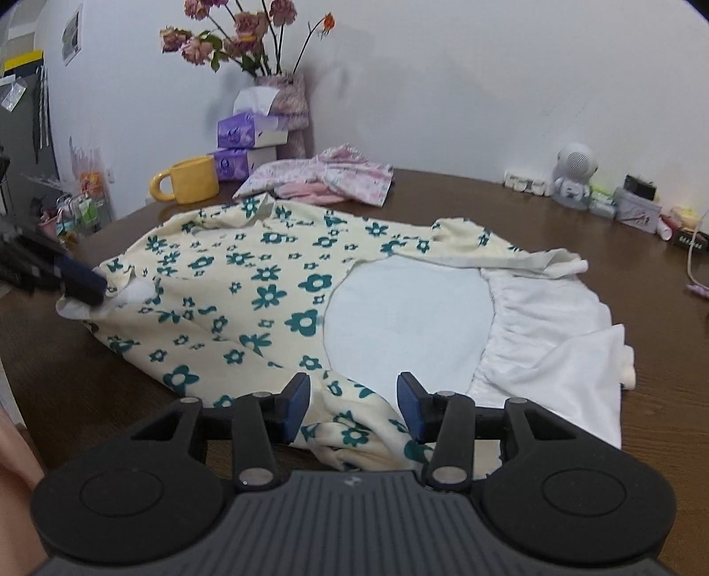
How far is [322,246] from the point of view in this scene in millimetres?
371

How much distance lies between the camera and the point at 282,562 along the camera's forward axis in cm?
3.5

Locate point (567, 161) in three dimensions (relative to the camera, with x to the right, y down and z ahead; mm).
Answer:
(417, -272, 508)

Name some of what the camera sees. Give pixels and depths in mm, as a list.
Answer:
- brown table (575, 222): 472 mm
- pink folded garment (328, 177): 498 mm
- yellow mug (190, 180): 547 mm

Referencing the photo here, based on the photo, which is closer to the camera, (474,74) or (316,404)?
(316,404)

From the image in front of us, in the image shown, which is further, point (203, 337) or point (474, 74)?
point (474, 74)

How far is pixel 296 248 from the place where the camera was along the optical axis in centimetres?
37.0

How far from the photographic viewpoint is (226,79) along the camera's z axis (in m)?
0.800

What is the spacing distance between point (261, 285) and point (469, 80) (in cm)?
62.6

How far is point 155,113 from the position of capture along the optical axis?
0.987 metres

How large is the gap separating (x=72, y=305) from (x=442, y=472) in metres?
0.346

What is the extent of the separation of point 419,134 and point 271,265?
0.543 metres

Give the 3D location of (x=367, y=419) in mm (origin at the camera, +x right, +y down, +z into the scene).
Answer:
(7, 59, 156)

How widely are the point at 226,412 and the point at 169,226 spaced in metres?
0.406

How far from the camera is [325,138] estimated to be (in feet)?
2.590

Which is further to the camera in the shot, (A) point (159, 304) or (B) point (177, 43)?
(B) point (177, 43)

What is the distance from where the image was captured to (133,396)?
195 millimetres

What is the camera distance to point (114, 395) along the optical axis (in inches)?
7.62
